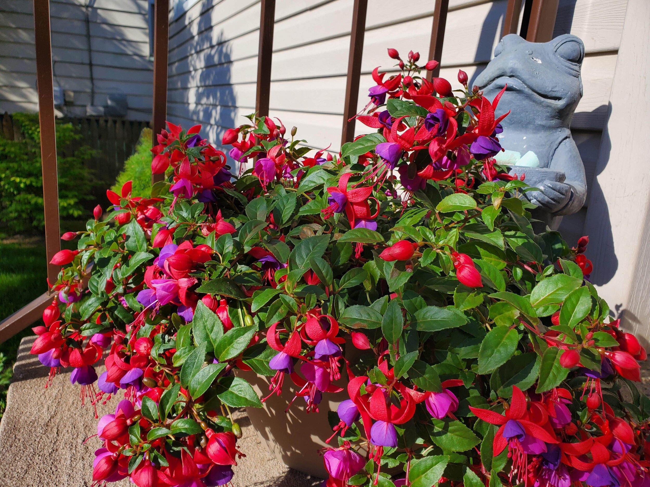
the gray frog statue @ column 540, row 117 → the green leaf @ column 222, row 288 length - 27.0 in
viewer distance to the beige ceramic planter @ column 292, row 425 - 29.9 in
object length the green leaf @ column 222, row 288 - 1.8 in
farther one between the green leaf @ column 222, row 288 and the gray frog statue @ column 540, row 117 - the gray frog statue
